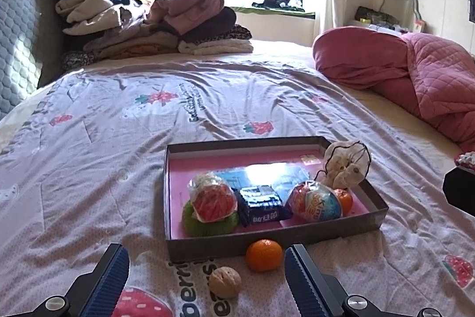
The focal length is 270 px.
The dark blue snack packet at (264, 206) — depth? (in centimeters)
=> 33.0 centimeters
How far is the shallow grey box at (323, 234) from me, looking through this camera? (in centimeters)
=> 31.5 centimeters
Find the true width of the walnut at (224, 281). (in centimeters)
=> 3.3 centimeters
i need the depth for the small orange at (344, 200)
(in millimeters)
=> 339 millimeters
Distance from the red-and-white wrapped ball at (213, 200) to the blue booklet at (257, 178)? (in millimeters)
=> 144 millimeters
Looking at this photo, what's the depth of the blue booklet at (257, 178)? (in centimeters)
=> 43.3 centimeters
